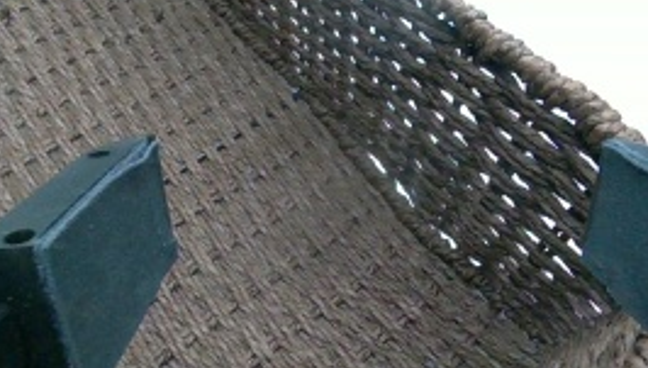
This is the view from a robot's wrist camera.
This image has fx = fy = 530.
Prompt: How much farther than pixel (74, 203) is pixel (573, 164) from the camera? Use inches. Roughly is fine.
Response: ~3 inches

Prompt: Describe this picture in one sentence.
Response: A gripper's two dark blue-green fingers are held inside an otherwise empty brown woven basket, with light showing through the gaps in its side.

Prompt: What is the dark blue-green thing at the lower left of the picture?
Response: It is one of the gripper's fingers.

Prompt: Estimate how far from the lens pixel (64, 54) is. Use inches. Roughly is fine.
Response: ~12 inches

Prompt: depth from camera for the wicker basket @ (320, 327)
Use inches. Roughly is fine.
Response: ~9 inches

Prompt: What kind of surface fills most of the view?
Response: Brown woven wicker

